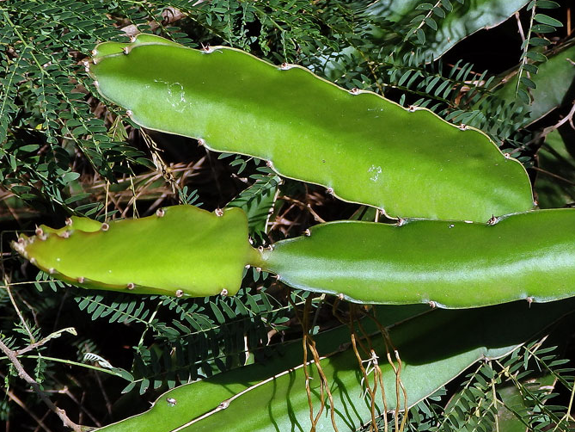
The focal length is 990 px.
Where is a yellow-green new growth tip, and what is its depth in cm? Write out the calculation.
Location: (148, 252)
Opposite edges: (20, 252), (257, 252)
Span in pixels = 257 − 20 = 237 px
Actual span ≈ 11.1 cm
Depth = focal length × actual span / span in pixels = 990 × 11.1 / 237 = 46.4 cm
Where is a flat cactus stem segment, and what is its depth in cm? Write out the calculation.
Location: (314, 128)
Opposite edges: (91, 60), (530, 200)
Span in pixels = √((530 − 91)² + (200 − 60)²) = 461 px
Actual span ≈ 24.3 cm
Depth = focal length × actual span / span in pixels = 990 × 24.3 / 461 = 52.2 cm
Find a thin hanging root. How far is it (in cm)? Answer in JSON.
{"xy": [323, 400], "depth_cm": 55.4}
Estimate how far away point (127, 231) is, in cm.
46.2
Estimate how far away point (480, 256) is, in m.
0.517
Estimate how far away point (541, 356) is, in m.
0.601
